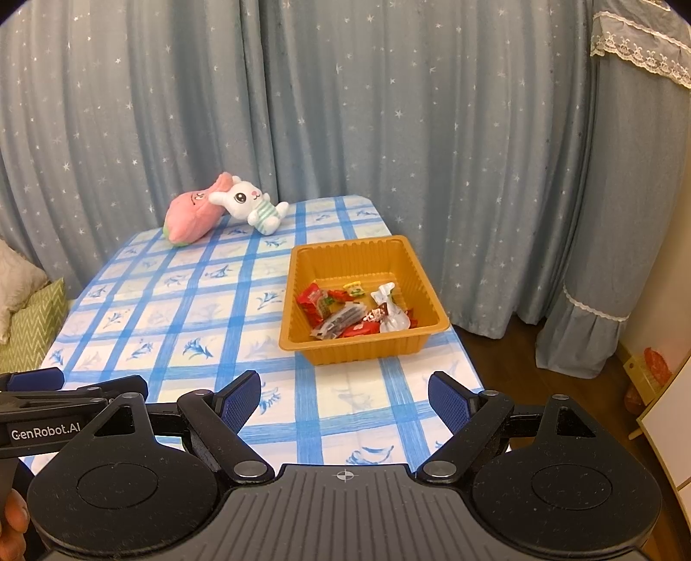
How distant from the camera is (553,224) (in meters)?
1.14

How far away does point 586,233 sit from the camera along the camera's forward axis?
957 mm

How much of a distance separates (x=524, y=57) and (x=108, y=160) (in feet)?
4.80

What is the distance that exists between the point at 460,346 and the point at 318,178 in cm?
72.5

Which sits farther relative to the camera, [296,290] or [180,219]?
[180,219]

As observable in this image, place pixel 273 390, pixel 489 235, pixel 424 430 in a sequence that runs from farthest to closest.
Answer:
pixel 489 235
pixel 273 390
pixel 424 430

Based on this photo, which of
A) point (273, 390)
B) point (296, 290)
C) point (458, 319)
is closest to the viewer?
point (273, 390)

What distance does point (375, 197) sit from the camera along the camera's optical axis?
106.8 centimetres

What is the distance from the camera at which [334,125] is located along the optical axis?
0.92 m

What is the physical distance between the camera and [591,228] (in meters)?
0.92

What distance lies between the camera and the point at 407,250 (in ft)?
1.82

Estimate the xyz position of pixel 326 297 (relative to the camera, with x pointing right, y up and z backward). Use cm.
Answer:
(-2.9, 0.2, -54.3)

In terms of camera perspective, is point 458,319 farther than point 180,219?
Yes

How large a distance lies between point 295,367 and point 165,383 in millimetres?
203

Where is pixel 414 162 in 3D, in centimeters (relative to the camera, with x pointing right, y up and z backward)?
(23.0, 44.3, -97.1)

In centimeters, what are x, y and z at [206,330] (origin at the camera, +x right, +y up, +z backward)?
(-23.4, -5.4, -51.7)

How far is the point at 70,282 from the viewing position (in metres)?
1.04

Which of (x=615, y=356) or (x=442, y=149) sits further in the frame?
(x=615, y=356)

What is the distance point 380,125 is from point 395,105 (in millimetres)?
84

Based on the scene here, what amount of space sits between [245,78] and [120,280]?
0.66m

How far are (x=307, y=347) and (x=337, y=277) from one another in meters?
0.25

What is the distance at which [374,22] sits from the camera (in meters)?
0.70

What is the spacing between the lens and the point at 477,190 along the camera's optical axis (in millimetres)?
1107
